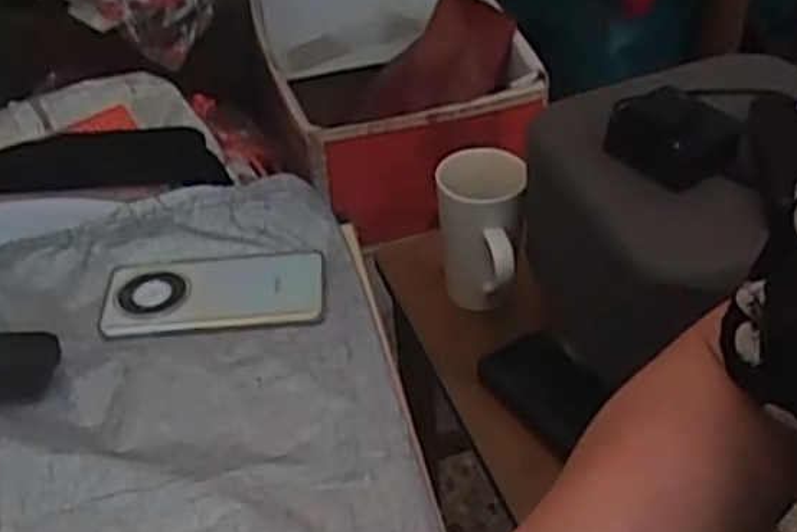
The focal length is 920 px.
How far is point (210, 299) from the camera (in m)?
0.675
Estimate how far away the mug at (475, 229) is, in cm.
87.0
